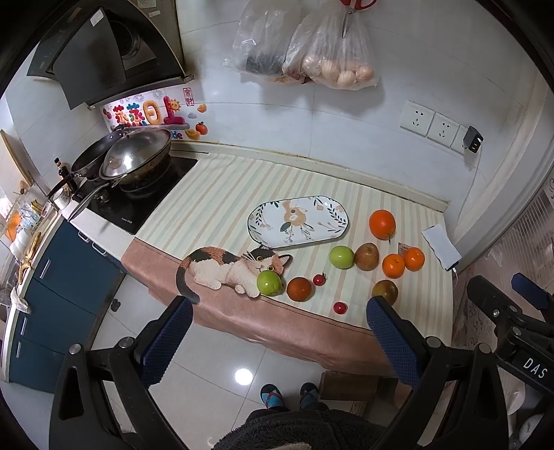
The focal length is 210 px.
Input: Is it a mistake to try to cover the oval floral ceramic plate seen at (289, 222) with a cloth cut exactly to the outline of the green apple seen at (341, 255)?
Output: yes
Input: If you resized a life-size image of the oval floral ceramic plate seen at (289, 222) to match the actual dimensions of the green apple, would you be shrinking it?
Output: yes
